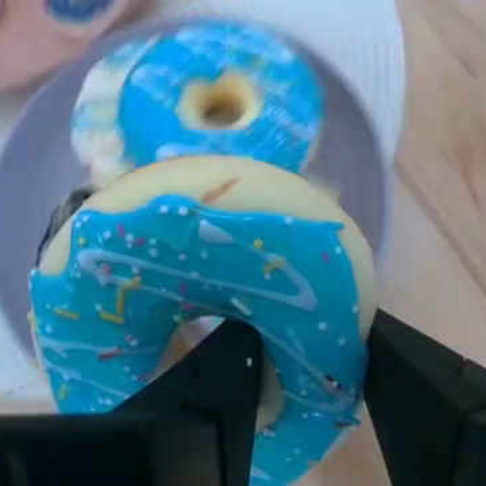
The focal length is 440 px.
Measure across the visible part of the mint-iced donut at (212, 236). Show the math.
Physical size ≈ 6.7 cm
Opposite edges: (49, 245), (364, 361)
Size in pixels = sqrt((364 - 49)^2 + (361 - 245)^2) = 336 px
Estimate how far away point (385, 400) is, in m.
0.09
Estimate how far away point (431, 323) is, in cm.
20.3
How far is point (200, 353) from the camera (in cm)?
7.8
